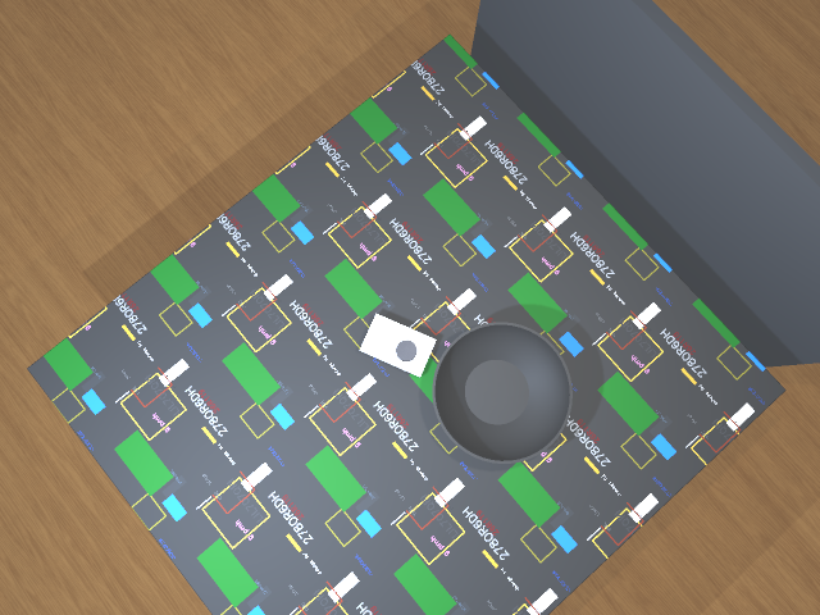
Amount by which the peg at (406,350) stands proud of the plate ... 0.028 meters
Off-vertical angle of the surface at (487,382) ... 90°
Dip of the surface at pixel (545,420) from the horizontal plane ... 44°
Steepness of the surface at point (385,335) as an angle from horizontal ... 0°
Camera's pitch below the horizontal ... 81°
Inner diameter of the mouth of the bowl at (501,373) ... 0.203 meters
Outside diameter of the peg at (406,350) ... 0.032 meters
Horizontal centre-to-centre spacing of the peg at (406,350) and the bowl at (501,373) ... 0.158 meters
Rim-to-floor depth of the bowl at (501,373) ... 0.055 meters
